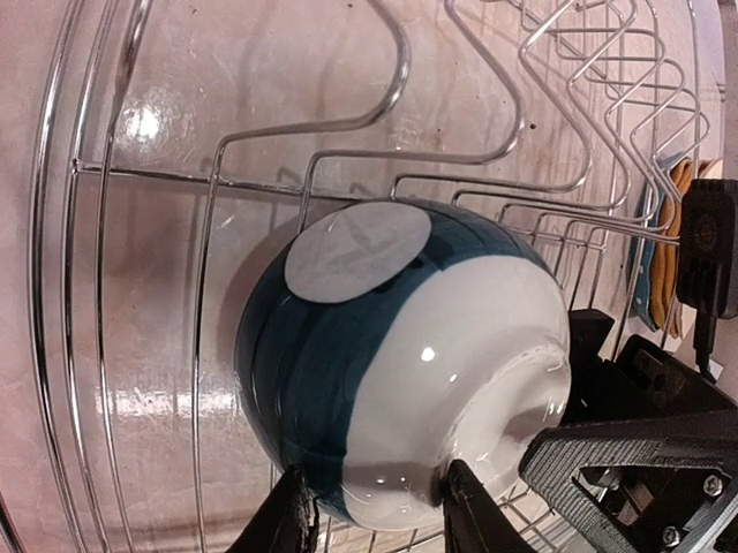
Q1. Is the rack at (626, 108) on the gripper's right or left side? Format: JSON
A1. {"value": "right"}

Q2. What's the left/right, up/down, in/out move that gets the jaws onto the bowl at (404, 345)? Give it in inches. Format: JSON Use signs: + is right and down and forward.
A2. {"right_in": 0.2, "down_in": -1.4, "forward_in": 0.3}

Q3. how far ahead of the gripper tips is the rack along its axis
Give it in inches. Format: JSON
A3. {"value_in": 9.8}

